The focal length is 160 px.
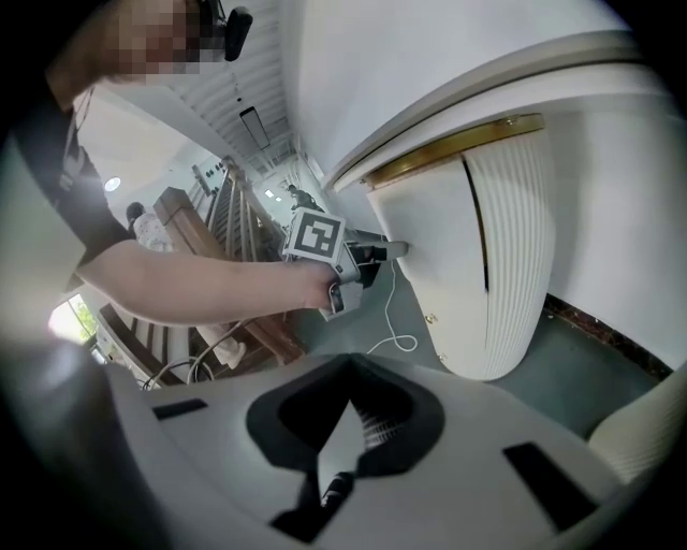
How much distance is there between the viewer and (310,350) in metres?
1.089

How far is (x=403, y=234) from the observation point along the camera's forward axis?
0.278 meters

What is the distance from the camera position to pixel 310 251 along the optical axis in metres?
0.205

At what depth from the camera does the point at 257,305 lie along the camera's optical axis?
194 millimetres

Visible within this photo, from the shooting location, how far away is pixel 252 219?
217.4cm

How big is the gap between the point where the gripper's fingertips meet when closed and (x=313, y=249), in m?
0.133

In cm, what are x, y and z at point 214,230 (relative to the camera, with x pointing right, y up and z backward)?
(-94.5, 28.3, -93.6)

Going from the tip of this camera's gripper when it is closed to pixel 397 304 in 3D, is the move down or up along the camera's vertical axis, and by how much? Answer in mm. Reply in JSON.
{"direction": "down", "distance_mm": 173}

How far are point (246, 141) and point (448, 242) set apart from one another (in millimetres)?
3762

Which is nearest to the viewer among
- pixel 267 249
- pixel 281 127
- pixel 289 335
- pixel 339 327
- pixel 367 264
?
pixel 367 264

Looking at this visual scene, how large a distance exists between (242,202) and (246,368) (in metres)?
2.047

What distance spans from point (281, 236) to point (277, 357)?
2.158 meters

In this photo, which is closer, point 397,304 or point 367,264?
point 367,264

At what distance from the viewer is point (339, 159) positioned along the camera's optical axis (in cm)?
168.2

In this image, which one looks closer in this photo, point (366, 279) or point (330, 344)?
point (366, 279)

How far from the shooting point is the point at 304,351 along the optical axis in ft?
3.413

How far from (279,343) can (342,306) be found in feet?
3.113

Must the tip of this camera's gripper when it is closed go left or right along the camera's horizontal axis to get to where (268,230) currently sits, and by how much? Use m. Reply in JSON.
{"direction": "left", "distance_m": 1.357}

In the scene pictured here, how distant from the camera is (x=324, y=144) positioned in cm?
176.5

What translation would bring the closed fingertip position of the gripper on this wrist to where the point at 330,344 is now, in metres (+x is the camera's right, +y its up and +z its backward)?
(-0.118, -0.457, -0.954)

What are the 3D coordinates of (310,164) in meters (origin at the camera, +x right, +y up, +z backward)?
(-0.807, 2.276, -3.088)

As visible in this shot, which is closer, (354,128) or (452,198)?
(452,198)

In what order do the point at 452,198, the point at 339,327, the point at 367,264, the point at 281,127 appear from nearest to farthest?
the point at 452,198 → the point at 367,264 → the point at 339,327 → the point at 281,127

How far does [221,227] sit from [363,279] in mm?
1358

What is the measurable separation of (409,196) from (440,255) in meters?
0.100

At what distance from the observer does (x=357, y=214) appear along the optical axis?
2456mm

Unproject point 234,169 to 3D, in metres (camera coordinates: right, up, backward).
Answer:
(-1.897, 1.693, -2.117)
